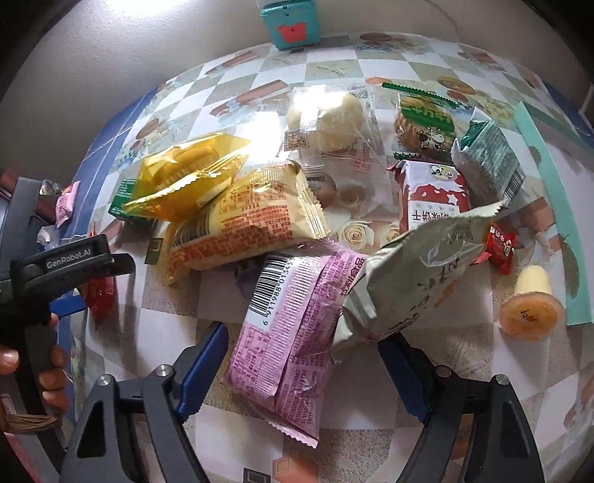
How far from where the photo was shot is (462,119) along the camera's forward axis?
0.15 m

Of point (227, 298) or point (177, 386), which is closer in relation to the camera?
point (177, 386)

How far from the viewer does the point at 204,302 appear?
14.8 cm

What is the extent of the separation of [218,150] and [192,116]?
188 millimetres

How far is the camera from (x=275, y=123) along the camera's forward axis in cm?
18.5

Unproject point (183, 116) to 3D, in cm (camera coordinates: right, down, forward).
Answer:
(-15.9, -19.7, 23.3)

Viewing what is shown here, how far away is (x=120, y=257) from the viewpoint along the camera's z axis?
15.0 centimetres

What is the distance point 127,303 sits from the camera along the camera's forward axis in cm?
16.5

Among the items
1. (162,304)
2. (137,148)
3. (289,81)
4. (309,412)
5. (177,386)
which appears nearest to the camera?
(177,386)

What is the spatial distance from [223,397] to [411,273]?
0.447ft

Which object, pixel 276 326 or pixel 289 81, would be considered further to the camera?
pixel 289 81

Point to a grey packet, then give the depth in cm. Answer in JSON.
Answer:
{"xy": [415, 275], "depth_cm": 6.4}

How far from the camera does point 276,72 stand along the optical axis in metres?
0.22

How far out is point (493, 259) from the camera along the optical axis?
108mm

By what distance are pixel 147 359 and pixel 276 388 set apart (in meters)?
0.13

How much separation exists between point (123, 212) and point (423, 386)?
0.25 metres

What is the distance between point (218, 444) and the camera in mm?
115

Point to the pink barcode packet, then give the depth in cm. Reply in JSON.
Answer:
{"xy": [293, 334], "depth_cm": 9.5}

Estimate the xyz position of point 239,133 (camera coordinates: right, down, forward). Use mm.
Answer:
(-60, -125, 191)
